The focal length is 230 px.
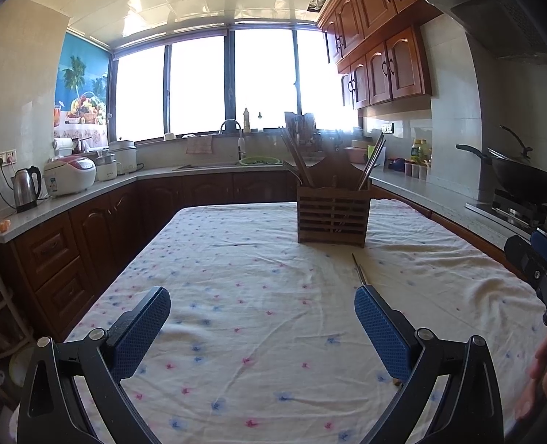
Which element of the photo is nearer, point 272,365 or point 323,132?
point 272,365

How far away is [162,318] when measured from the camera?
0.089 metres

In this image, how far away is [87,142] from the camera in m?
1.412

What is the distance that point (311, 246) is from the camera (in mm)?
440

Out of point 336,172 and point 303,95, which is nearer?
point 336,172

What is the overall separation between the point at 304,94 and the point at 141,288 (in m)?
2.206

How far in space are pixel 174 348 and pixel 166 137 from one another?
2.099m

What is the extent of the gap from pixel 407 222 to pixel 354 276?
34.7 cm

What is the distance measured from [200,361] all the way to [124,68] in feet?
9.162

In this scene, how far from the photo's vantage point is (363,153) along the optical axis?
5.409 ft

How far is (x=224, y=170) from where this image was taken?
141.7 cm

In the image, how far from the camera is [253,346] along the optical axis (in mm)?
208

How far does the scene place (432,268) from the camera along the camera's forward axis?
333 millimetres

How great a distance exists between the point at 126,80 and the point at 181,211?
220.2 cm

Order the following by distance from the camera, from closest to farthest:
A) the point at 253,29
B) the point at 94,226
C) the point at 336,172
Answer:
the point at 336,172 → the point at 94,226 → the point at 253,29

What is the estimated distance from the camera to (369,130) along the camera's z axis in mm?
1954

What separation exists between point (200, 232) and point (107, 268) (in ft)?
3.056

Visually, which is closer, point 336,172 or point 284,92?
point 336,172

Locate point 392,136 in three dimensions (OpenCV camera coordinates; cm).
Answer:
(97.9, -69.4, 156.8)

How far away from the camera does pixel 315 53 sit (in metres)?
1.804

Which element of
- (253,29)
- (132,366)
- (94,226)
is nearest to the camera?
(132,366)

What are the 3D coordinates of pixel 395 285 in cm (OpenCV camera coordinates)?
(18.9, 9.7, 30.2)

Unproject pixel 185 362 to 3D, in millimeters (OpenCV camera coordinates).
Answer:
(-86, 141, 180)
